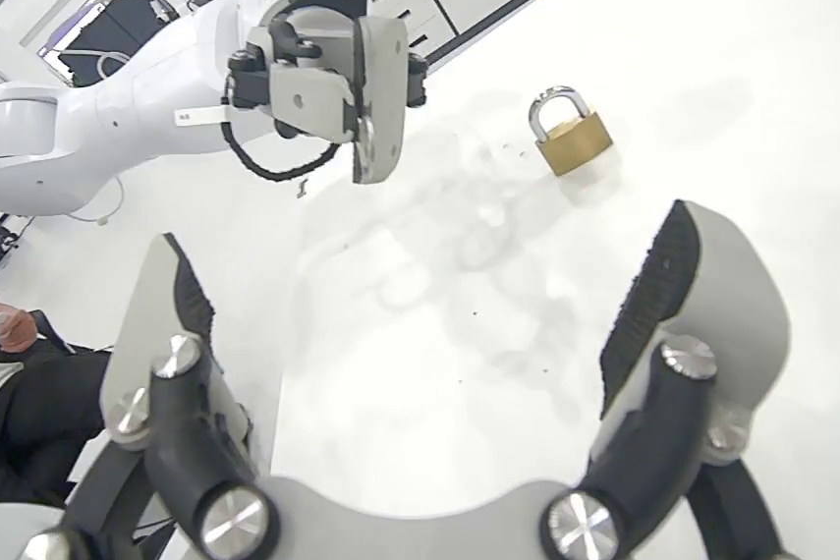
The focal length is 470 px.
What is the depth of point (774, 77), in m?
0.28
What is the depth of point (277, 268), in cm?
209.1
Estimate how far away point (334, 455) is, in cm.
30.6
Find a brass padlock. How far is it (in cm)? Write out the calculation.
Location: (576, 144)
Edges: (536, 145), (593, 111)
Size in pixels = sqrt((593 - 536)^2 + (145 - 111)^2) = 66 px
Physical size: about 4.3 cm
Distance from the camera = focal length * physical size / size in pixels = 470 * 4.3 / 66 = 30.6 cm
